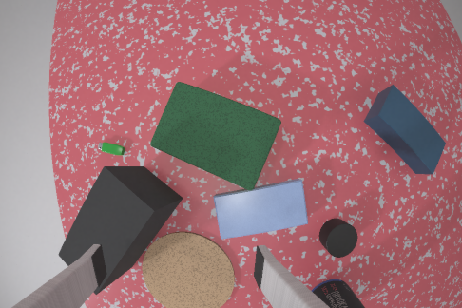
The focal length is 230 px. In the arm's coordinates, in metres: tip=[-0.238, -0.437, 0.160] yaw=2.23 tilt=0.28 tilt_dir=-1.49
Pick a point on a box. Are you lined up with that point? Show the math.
Box: pixel (406, 130)
Where the gripper would land: (204, 229)
Gap right in the picture ≈ 0.194 m
Gap up in the picture ≈ 0.091 m
Picture right, in the arm's axes = (cos(yaw), sin(yaw)) = (cos(2.23), sin(2.23)) = (-0.612, 0.790)
Picture up, in the arm's axes = (-sin(yaw), cos(yaw)) = (-0.790, -0.612)
Move = gap right × picture right + gap up × picture up = 0.194 × (-0.612, 0.790) + 0.091 × (-0.790, -0.612) = (-0.191, 0.098) m
New position = tip + move = (-0.238, -0.437) + (-0.191, 0.098) = (-0.429, -0.339) m
Distance to move = √((-0.191)² + 0.098²) = 0.215 m
Lined up (within 0.02 m)? 0.215 ≥ 0.02, so no
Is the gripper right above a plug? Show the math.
Plug: pixel (111, 148)
Where the gripper would land: (204, 229)
Gap right in the picture ≈ -0.099 m
Gap up in the picture ≈ 0.082 m
Picture right, in the arm's axes = (cos(yaw), sin(yaw)) = (cos(2.23), sin(2.23)) = (-0.612, 0.790)
Picture up, in the arm's axes = (-sin(yaw), cos(yaw)) = (-0.790, -0.612)
Move = gap right × picture right + gap up × picture up = -0.099 × (-0.612, 0.790) + 0.082 × (-0.790, -0.612) = (-0.004, -0.128) m
New position = tip + move = (-0.238, -0.437) + (-0.004, -0.128) = (-0.242, -0.565) m
Distance to move = √((-0.004)² + (-0.128)²) = 0.128 m
Lined up (within 0.02 m)? 0.128 ≥ 0.02, so no
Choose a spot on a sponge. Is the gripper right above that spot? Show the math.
Sponge: pixel (216, 134)
Where the gripper would land: (204, 229)
Gap right in the picture ≈ 0.018 m
Gap up in the picture ≈ 0.087 m
Picture right, in the arm's axes = (cos(yaw), sin(yaw)) = (cos(2.23), sin(2.23)) = (-0.612, 0.790)
Picture up, in the arm's axes = (-sin(yaw), cos(yaw)) = (-0.790, -0.612)
Move = gap right × picture right + gap up × picture up = 0.018 × (-0.612, 0.790) + 0.087 × (-0.790, -0.612) = (-0.080, -0.039) m
New position = tip + move = (-0.238, -0.437) + (-0.080, -0.039) = (-0.318, -0.476) m
Distance to move = √((-0.080)² + (-0.039)²) = 0.089 m
Lined up (within 0.02 m)? 0.089 ≥ 0.02, so no
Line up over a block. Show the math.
Block: pixel (120, 219)
Where the gripper would land: (204, 229)
Gap right in the picture ≈ -0.049 m
Gap up in the picture ≈ 0.023 m
Picture right, in the arm's axes = (cos(yaw), sin(yaw)) = (cos(2.23), sin(2.23)) = (-0.612, 0.790)
Picture up, in the arm's axes = (-sin(yaw), cos(yaw)) = (-0.790, -0.612)
Move = gap right × picture right + gap up × picture up = -0.049 × (-0.612, 0.790) + 0.023 × (-0.790, -0.612) = (0.012, -0.053) m
New position = tip + move = (-0.238, -0.437) + (0.012, -0.053) = (-0.226, -0.490) m
Distance to move = √(0.012² + (-0.053)²) = 0.054 m
Already lined up (within 0.02 m)? 0.054 ≥ 0.02, so no
